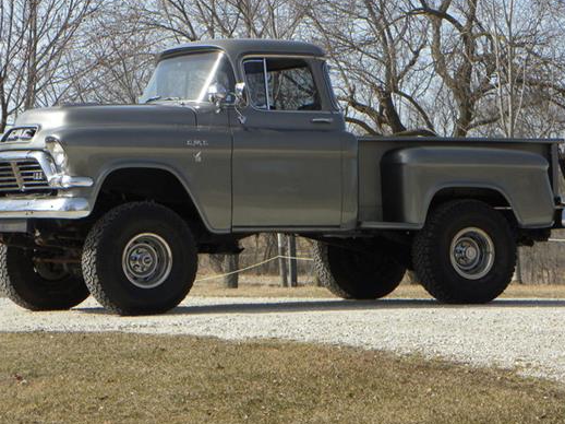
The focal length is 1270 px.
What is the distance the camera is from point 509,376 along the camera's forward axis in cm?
841

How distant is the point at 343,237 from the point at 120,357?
4988 millimetres

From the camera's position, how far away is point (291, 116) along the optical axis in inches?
482

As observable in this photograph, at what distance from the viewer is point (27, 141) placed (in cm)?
1152

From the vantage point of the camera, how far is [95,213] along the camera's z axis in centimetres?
1190

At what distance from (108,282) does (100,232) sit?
453 mm

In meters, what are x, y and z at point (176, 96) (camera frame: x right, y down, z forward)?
(-1.03, -1.12, 12.34)

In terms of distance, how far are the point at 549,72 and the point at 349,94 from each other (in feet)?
14.0

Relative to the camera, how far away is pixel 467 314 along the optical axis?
11066 millimetres

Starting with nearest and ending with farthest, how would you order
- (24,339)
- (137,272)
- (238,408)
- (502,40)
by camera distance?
(238,408) < (24,339) < (137,272) < (502,40)

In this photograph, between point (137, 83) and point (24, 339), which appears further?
point (137, 83)

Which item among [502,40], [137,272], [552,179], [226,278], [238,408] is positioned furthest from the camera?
[226,278]

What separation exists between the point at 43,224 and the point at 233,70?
2.30 meters

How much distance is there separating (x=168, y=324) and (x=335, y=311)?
1747 mm

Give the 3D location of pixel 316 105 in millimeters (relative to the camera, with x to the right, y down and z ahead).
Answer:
(337, -1042, 12478)

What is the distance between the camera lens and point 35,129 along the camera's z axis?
11.5m

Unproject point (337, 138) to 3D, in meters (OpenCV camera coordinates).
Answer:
(0.54, -0.72, 12.43)

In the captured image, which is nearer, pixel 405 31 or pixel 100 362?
pixel 100 362

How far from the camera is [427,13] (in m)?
26.1

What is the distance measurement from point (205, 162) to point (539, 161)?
12.5 feet

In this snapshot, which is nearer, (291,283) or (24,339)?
(24,339)

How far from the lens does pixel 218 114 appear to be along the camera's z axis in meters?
11.8

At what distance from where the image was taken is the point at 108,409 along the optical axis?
7.42 m
